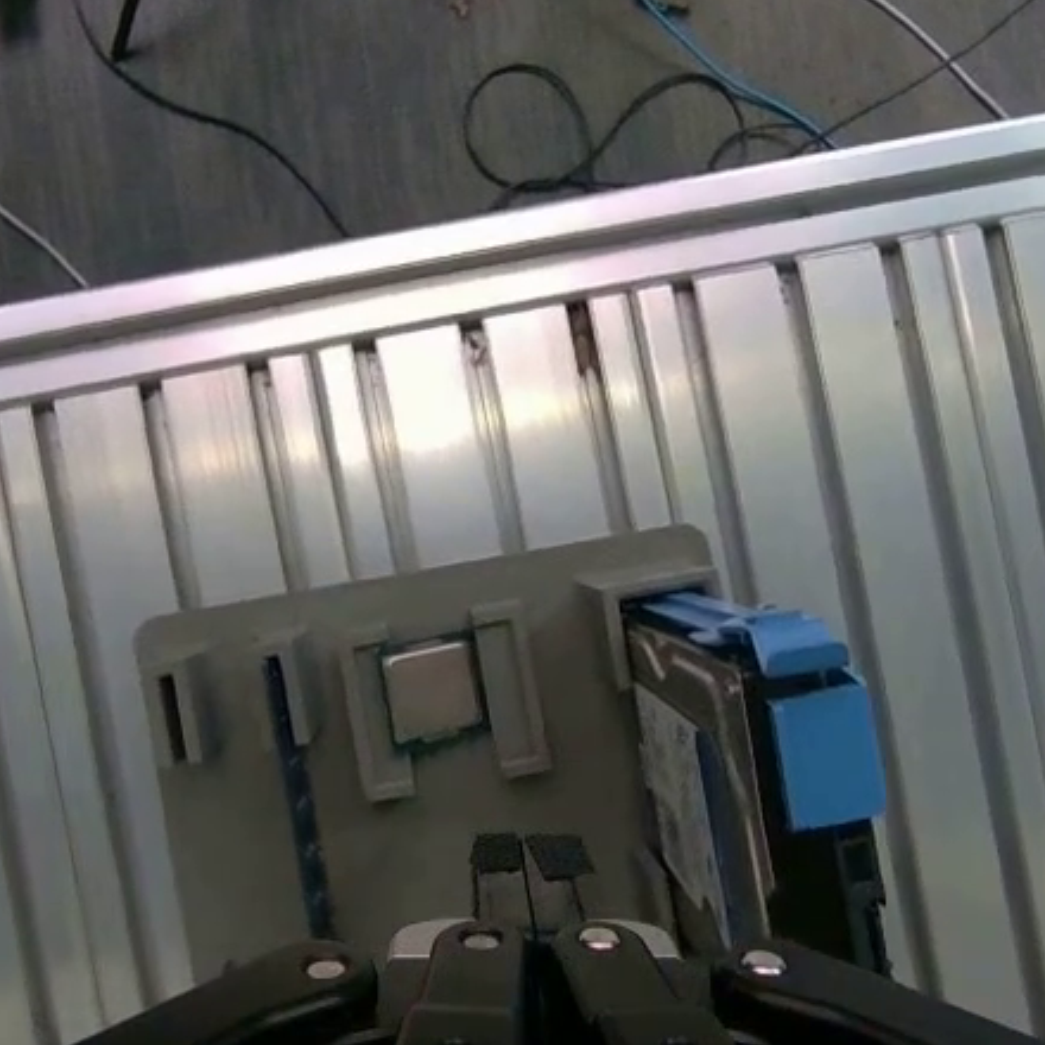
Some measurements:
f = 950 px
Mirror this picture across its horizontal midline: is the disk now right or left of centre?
right
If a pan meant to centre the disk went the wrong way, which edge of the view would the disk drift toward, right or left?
right
